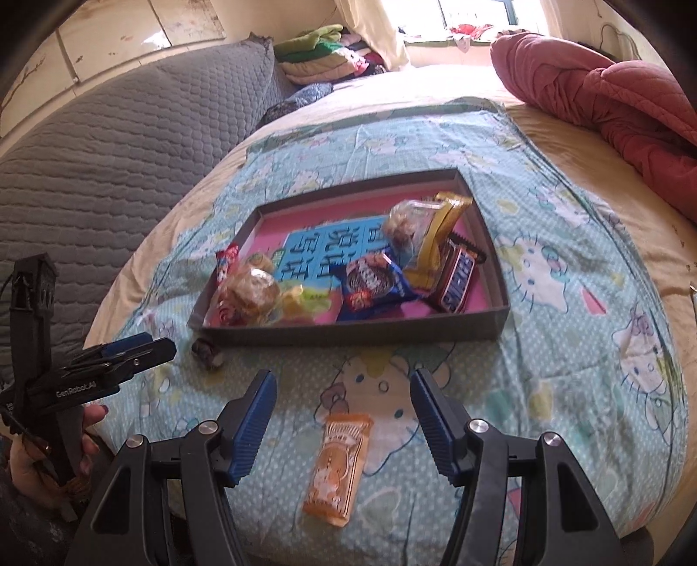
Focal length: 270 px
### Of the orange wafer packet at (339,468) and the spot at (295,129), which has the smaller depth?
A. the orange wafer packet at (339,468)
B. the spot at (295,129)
A

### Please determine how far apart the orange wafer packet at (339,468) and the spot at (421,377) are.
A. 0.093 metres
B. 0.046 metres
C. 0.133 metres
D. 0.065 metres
A

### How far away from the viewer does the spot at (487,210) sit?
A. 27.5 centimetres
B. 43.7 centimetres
A

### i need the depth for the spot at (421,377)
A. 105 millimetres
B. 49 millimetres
A

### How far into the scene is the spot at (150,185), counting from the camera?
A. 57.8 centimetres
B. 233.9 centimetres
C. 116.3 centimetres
A

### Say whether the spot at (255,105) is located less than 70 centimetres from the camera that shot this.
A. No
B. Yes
A

